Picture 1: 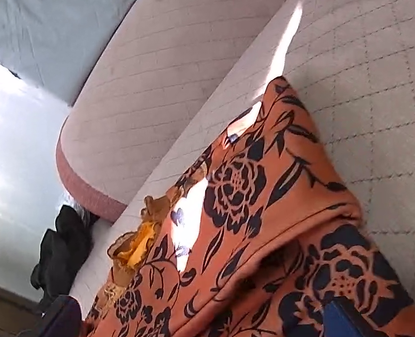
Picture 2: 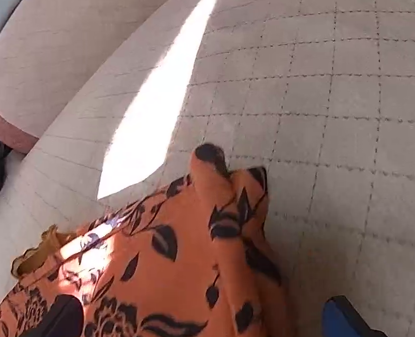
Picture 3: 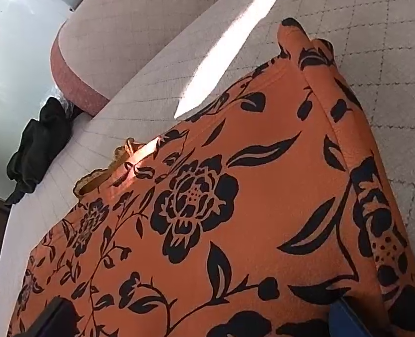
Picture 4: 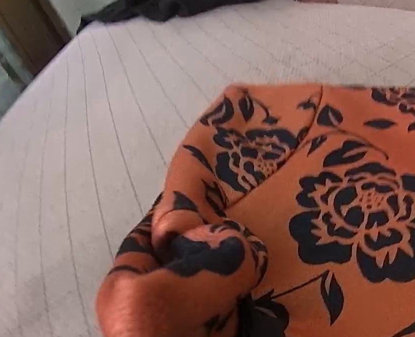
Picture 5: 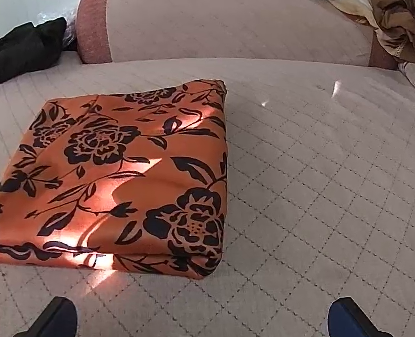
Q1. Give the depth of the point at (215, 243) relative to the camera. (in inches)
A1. 8

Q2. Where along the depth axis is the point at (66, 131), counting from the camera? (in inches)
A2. 13

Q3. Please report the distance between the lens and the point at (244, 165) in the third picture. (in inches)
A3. 7

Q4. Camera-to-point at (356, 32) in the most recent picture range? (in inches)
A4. 24

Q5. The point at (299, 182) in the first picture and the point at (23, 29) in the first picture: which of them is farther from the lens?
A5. point at (23, 29) in the first picture

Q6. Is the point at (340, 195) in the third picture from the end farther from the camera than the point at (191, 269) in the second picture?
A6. No

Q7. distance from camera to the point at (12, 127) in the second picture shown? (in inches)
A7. 24

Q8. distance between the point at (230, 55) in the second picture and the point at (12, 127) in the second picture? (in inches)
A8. 22

